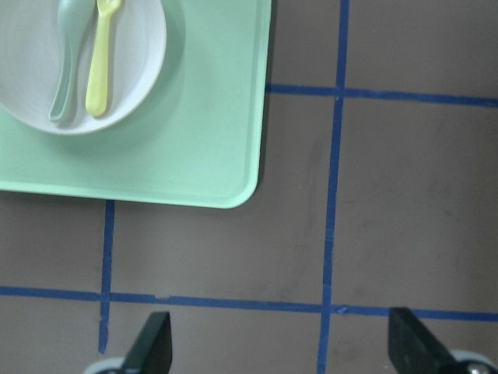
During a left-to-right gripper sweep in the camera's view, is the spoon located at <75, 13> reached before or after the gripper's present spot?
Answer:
Before
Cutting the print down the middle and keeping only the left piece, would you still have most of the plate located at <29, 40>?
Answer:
Yes
